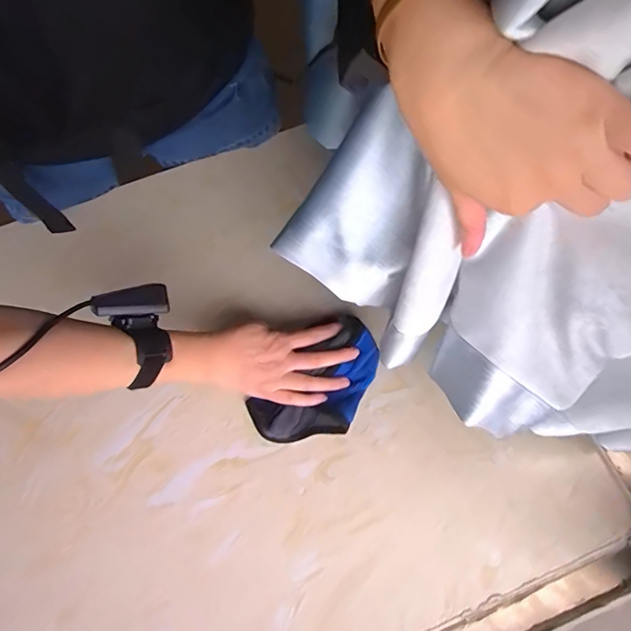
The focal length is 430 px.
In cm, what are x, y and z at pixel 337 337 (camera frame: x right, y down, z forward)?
(2.6, 2.6, 51.0)

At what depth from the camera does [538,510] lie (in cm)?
47.4

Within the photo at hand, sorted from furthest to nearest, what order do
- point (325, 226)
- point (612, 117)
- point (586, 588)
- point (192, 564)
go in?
point (192, 564), point (586, 588), point (325, 226), point (612, 117)

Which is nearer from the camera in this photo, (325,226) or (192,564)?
(325,226)

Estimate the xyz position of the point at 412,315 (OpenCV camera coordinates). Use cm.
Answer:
(8.1, 0.0, 36.0)

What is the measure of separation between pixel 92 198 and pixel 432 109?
0.55m

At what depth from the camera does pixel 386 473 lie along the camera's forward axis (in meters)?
0.49

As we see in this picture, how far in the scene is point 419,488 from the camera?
0.48 metres

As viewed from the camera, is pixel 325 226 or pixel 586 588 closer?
pixel 325 226

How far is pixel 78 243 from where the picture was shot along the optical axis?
0.61 meters

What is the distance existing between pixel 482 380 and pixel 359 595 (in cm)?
26.8

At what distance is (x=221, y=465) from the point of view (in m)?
0.49

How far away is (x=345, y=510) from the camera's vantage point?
18.56 inches

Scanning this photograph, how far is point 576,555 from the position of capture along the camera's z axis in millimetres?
458

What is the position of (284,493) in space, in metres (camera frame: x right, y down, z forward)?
(-0.035, 0.201, 0.486)

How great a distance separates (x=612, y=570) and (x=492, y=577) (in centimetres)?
12.6

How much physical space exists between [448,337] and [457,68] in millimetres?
230

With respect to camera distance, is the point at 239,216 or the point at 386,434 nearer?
the point at 386,434

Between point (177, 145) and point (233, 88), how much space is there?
12.2cm

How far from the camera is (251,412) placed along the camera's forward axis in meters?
0.51

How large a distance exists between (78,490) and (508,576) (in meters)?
0.48

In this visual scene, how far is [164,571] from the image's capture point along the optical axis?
0.51 m

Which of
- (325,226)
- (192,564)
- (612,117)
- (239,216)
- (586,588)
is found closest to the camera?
(612,117)
